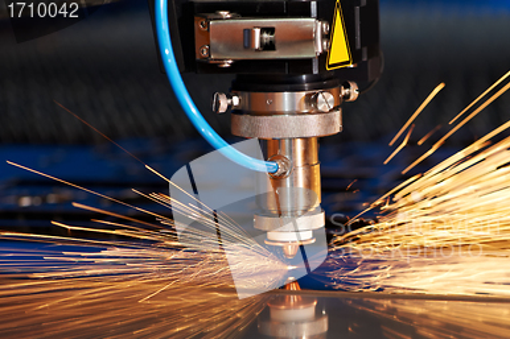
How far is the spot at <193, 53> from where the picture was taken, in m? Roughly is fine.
0.55 m, roughly.
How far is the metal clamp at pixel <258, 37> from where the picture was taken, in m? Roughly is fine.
0.53 m, roughly.
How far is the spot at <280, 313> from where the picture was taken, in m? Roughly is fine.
0.58 m, roughly.
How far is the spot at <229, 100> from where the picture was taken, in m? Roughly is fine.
0.56 m, roughly.
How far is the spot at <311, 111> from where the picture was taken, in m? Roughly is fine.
0.56 m, roughly.
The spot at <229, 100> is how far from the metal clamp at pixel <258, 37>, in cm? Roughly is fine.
It comes to 5 cm.
